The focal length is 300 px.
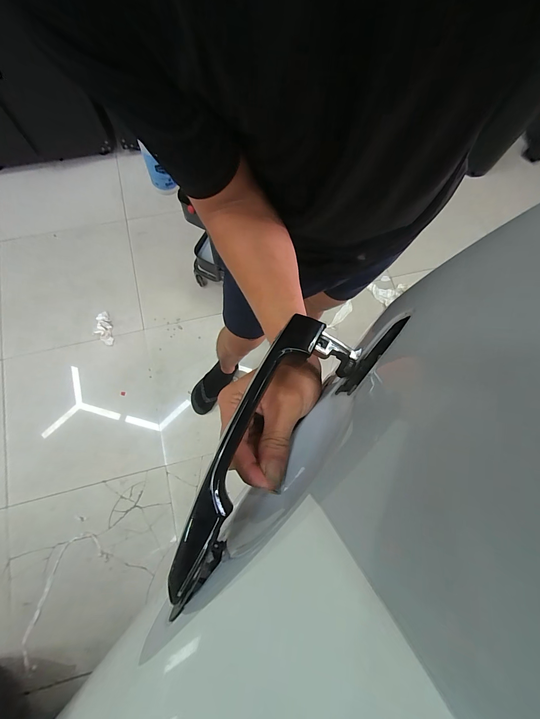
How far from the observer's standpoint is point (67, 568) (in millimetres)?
1104

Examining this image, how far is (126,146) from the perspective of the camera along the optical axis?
4.953 feet

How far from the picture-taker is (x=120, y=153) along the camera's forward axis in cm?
155.9

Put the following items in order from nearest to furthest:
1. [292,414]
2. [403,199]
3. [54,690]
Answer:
[292,414]
[403,199]
[54,690]

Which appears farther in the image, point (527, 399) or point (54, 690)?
point (54, 690)

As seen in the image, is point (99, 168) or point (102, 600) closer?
point (102, 600)

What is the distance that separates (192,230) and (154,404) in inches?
33.22

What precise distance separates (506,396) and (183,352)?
1.31m

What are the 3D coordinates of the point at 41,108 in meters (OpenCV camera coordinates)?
(-0.978, -1.076, 1.278)

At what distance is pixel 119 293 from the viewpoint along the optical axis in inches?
55.27

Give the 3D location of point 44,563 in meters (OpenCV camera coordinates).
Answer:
(-0.832, 0.756, 1.103)

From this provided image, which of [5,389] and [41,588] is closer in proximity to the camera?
[41,588]

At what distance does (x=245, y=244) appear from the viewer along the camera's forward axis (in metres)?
0.34

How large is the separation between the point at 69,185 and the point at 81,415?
119.6cm

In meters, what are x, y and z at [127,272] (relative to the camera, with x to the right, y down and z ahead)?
(-0.680, -0.419, 1.428)

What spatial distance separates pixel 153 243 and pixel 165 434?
0.92 metres

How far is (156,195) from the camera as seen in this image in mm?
1482

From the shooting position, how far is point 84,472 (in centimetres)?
120.1

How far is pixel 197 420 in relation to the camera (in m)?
1.27

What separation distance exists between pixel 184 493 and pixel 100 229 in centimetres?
132.4

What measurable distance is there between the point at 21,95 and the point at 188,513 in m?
1.80

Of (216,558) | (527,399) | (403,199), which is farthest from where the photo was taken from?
(403,199)

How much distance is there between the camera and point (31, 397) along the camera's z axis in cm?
128.6
